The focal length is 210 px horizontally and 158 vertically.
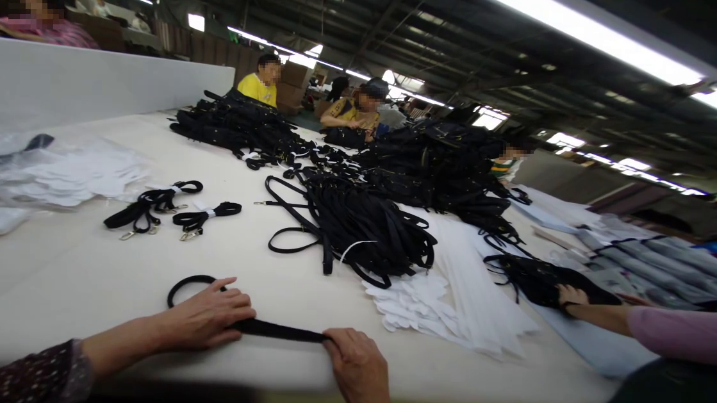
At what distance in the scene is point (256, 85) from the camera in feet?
4.770

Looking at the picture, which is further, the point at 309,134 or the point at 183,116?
the point at 309,134

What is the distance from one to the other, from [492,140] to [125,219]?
4.522ft

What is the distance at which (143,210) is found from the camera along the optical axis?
0.392 meters

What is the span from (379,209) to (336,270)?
26.1cm

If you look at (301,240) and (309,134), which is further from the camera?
(309,134)

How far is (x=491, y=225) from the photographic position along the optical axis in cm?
118.3

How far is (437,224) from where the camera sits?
0.977 m

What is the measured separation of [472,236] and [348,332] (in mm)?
827

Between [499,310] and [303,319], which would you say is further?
[499,310]

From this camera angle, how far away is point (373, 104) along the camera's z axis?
1574 millimetres

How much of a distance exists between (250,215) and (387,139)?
2.982 feet

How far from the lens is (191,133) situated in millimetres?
737

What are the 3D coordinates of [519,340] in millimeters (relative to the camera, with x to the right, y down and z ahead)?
(362, 435, 586)

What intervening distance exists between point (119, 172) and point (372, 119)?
5.506ft

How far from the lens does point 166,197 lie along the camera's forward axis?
44.1cm

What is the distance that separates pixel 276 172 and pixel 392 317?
744 millimetres

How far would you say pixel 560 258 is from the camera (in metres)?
1.261

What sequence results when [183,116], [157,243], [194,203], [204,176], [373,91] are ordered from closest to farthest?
1. [157,243]
2. [194,203]
3. [204,176]
4. [183,116]
5. [373,91]

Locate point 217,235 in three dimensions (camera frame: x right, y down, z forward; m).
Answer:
(-0.348, 0.113, 0.443)

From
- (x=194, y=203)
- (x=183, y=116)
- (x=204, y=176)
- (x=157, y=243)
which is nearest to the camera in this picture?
(x=157, y=243)

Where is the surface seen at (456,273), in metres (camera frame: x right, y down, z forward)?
(0.280, 0.286, 0.705)

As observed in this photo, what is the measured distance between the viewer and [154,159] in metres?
0.526
